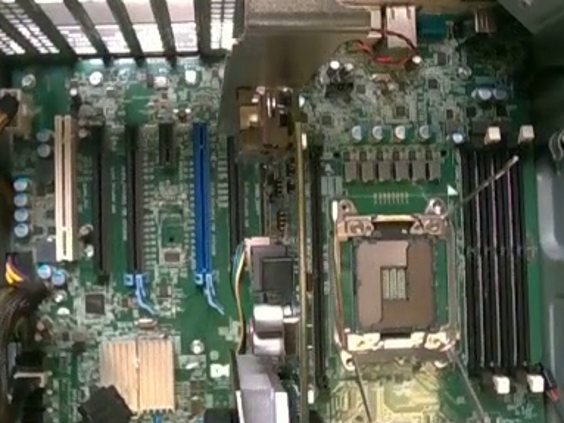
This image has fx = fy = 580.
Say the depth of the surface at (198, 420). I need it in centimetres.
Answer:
I'd estimate 34.7 cm.
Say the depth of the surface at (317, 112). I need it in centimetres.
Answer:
I'd estimate 36.4 cm.
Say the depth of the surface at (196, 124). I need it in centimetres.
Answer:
I'd estimate 34.5 cm.
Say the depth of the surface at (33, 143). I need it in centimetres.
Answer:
I'd estimate 34.2 cm.
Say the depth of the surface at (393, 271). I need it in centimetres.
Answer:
I'd estimate 36.5 cm.
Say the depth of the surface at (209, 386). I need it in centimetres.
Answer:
I'd estimate 34.9 cm.
